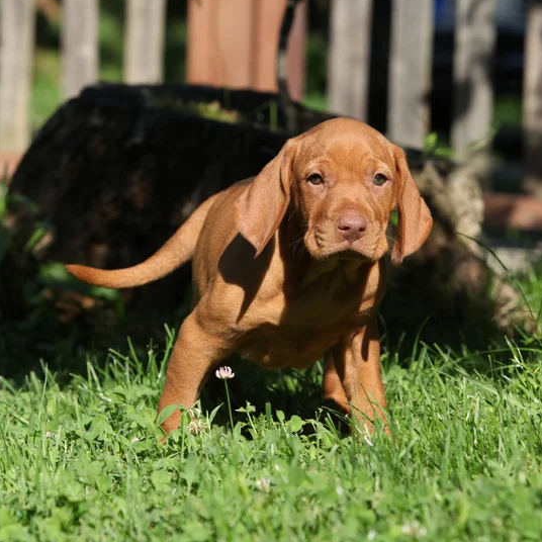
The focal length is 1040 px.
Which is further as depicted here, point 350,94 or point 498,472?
point 350,94

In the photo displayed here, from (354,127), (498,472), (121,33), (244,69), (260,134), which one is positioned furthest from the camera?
(121,33)

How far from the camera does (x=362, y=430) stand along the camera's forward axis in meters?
3.12

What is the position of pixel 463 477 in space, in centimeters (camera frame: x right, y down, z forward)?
(48, 52, 260)

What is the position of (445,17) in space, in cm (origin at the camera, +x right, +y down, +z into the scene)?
(215, -312, 1288)

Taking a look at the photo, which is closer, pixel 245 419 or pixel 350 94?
pixel 245 419

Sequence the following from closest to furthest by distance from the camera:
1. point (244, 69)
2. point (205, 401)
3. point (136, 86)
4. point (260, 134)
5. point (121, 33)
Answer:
point (205, 401)
point (260, 134)
point (136, 86)
point (244, 69)
point (121, 33)

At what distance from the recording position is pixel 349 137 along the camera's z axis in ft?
10.1

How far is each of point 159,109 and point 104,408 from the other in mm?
1944

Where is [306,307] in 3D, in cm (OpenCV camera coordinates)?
(11, 11, 314)

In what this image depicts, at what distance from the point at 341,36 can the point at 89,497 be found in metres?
4.97

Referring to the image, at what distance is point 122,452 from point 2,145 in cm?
533

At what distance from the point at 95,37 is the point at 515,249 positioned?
3.23m

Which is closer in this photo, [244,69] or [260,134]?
[260,134]

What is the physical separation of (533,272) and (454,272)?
1.87ft

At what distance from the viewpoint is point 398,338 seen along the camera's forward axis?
4.37 meters

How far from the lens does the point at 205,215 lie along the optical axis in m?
3.74

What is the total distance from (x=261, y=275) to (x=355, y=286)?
29cm

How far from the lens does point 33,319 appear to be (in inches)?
185

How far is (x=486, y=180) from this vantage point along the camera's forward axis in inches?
273

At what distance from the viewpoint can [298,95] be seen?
7207 mm

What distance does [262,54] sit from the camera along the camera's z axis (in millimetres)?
6833

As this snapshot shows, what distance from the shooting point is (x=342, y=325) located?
10.6 ft
